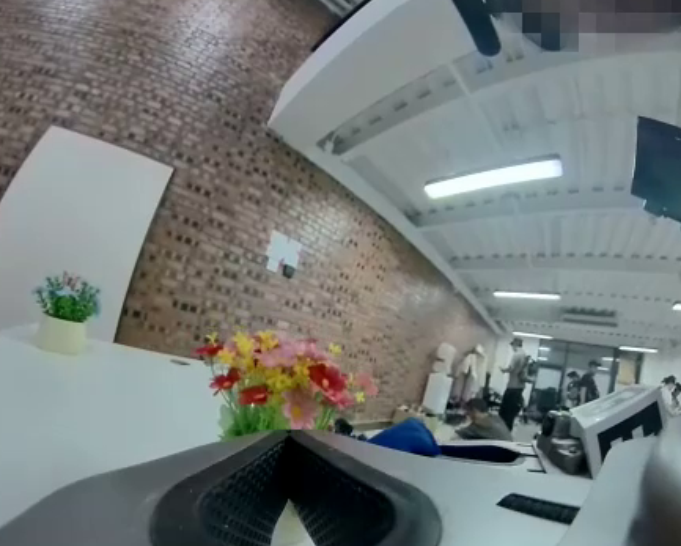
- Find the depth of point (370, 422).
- 2.6 m.
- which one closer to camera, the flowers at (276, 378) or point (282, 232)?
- The flowers at (276, 378).
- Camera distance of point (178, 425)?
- 0.3 m.
